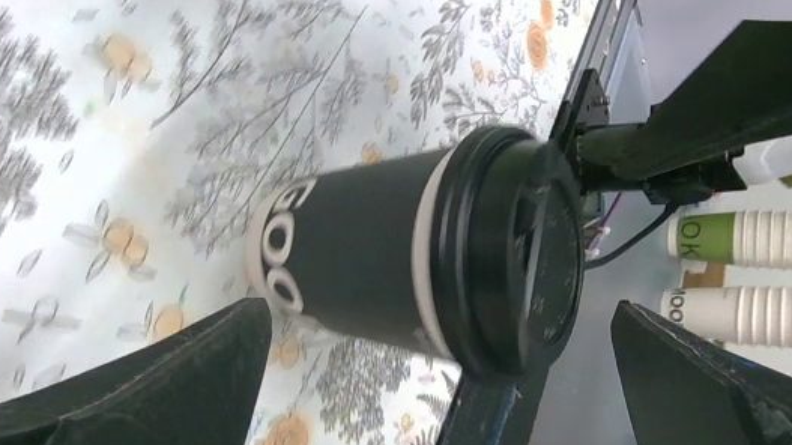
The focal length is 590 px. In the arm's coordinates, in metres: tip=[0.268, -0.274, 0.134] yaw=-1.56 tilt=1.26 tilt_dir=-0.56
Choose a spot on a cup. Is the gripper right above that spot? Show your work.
Cup: pixel (444, 253)
Spot straight below the gripper: (164, 300)
Error right in the picture ≈ 0.017 m
Error up in the picture ≈ 0.016 m
Picture right, in the arm's axes = (cos(yaw), sin(yaw)) = (cos(-1.56), sin(-1.56)) = (0.011, -1.000)
Picture up, in the arm's axes = (-sin(yaw), cos(yaw)) = (1.000, 0.011)
Move = error right × picture right + error up × picture up = 0.017 × (0.011, -1.000) + 0.016 × (1.000, 0.011) = (0.016, -0.017) m
Goal = tip + move = (0.268, -0.274) + (0.016, -0.017) = (0.284, -0.291) m
Length of the move = √(0.016² + (-0.017)²) = 0.023 m
Lined up (within 0.02 m)? 0.023 ≥ 0.02, so no
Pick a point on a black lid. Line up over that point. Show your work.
Black lid: pixel (507, 256)
Spot straight below the gripper: (164, 300)
Error right in the picture ≈ 0.024 m
Error up in the picture ≈ 0.015 m
Picture right, in the arm's axes = (cos(yaw), sin(yaw)) = (cos(-1.56), sin(-1.56)) = (0.011, -1.000)
Picture up, in the arm's axes = (-sin(yaw), cos(yaw)) = (1.000, 0.011)
Move = error right × picture right + error up × picture up = 0.024 × (0.011, -1.000) + 0.015 × (1.000, 0.011) = (0.015, -0.024) m
Goal = tip + move = (0.268, -0.274) + (0.015, -0.024) = (0.283, -0.298) m
Length of the move = √(0.015² + (-0.024)²) = 0.028 m
Lined up before the move (within 0.02 m)? 0.028 ≥ 0.02, so no
